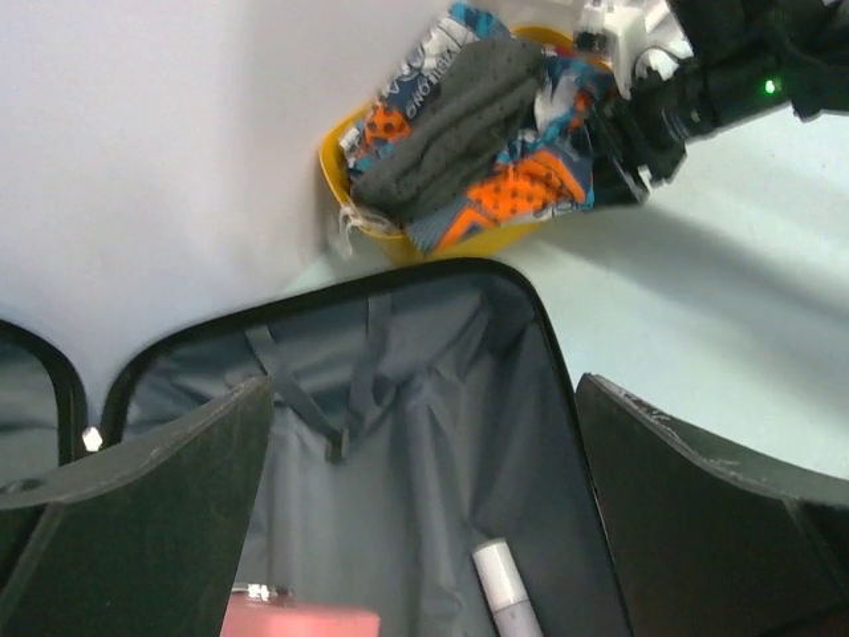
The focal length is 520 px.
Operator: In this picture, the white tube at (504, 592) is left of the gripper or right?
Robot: Right.
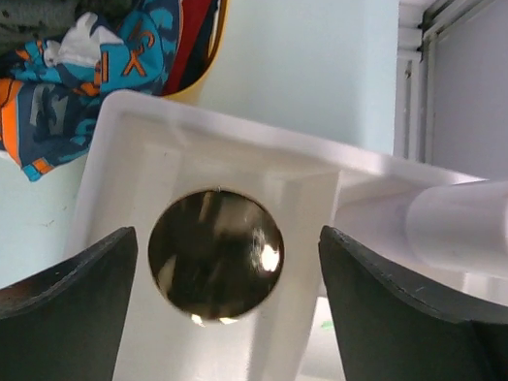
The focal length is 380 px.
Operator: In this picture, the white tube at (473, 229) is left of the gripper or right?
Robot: Right.
